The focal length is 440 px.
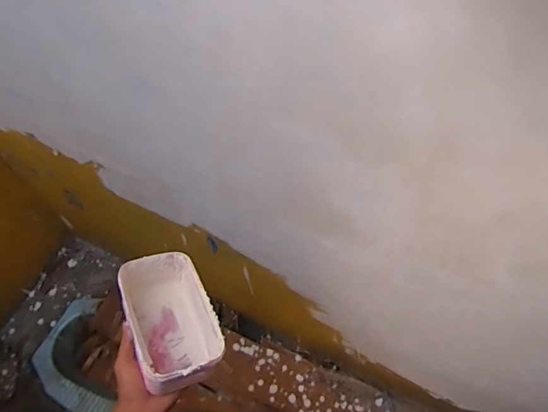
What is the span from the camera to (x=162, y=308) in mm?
687

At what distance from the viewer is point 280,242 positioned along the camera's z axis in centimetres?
91.4

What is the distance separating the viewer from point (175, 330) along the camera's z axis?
0.659m

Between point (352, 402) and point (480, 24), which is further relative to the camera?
point (352, 402)

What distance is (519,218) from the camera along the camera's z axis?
53.4 centimetres

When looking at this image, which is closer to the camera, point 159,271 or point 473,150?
point 473,150

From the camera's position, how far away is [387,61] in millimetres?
440

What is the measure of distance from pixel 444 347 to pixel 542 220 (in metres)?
0.623

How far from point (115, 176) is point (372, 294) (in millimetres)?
634

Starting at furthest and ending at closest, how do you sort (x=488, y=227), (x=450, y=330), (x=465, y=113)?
(x=450, y=330) → (x=488, y=227) → (x=465, y=113)

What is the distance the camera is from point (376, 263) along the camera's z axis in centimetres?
78.9

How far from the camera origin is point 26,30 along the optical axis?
684 mm

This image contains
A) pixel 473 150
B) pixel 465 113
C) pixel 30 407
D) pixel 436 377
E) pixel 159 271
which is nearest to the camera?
pixel 465 113

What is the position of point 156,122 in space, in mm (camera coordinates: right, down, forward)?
(-190, -135, 708)

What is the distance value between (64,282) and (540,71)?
1.579 meters

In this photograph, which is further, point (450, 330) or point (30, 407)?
point (30, 407)

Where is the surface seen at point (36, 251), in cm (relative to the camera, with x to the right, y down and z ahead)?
(-81.5, 15.5, 149.5)

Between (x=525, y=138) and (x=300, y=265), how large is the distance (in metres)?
0.607

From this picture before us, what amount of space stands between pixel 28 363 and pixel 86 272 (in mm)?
347

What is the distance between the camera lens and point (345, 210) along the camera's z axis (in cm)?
72.3

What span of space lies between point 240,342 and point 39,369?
26.03 inches

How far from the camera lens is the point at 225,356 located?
1453 mm

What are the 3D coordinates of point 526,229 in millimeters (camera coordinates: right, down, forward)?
(315, 30, 544)
